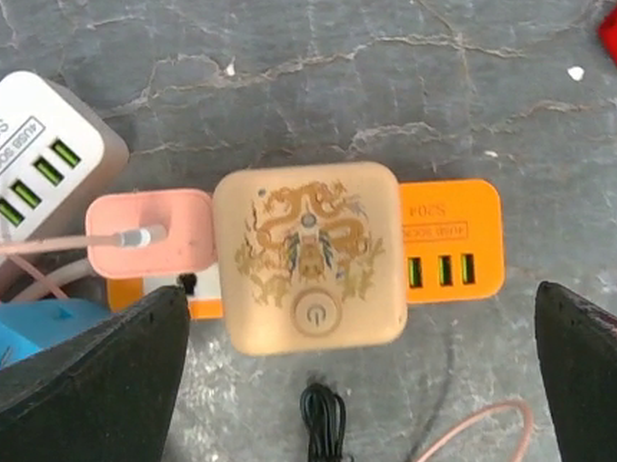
Operator: If this image were split down the middle into two tiles, which tile would lack the pink plug @ 151,236, right or left?
Robot: Right
Operator: From the camera's angle, does the pink plug @ 151,236 head right if it's pushed away from the socket @ 452,258?
Robot: No
